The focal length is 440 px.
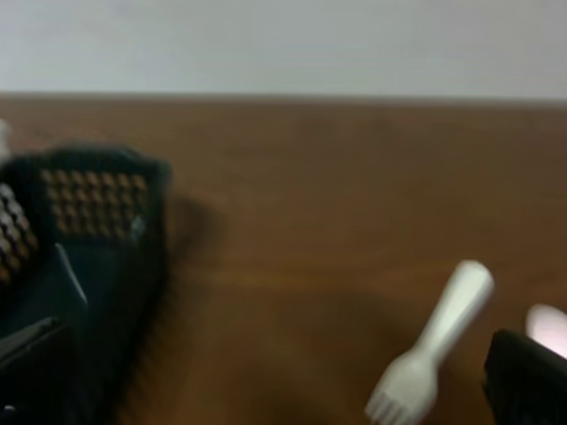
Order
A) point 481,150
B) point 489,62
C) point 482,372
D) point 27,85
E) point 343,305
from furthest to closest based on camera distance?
1. point 27,85
2. point 489,62
3. point 481,150
4. point 343,305
5. point 482,372

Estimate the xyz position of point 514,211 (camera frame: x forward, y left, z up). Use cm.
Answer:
(40.0, -21.0, 0.1)

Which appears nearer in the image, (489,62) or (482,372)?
(482,372)

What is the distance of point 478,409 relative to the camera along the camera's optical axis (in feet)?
0.84

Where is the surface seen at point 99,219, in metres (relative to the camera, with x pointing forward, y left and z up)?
(0.340, 0.143, -0.006)

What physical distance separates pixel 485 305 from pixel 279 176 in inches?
8.73

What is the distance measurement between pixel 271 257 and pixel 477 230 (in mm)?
179

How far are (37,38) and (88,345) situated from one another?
1.649 ft

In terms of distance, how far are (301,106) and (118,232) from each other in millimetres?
319

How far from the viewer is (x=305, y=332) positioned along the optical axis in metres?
0.30

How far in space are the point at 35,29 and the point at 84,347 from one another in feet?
1.66

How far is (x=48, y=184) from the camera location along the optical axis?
0.32 m

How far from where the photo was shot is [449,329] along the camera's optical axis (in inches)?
11.73

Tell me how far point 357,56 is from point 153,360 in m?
0.44

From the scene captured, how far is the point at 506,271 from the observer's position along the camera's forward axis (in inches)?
13.47

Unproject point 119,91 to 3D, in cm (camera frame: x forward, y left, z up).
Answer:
(59.7, 22.6, 16.8)

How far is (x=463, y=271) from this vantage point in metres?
0.34

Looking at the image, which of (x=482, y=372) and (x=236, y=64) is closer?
(x=482, y=372)

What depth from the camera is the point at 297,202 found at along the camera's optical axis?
412 millimetres

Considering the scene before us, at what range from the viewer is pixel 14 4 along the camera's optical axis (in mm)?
532

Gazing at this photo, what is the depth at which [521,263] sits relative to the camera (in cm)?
34.9

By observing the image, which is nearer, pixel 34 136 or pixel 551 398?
pixel 551 398

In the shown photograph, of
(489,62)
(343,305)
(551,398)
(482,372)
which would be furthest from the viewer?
(489,62)
